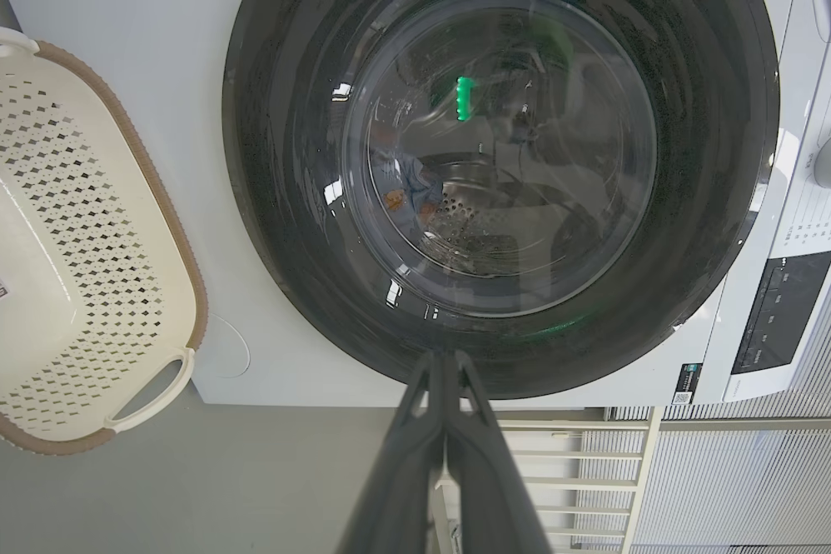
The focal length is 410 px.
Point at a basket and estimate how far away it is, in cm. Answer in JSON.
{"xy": [66, 311], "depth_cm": 41.2}
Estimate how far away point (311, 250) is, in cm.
39.5
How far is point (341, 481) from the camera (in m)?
1.07
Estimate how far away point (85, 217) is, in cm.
39.3
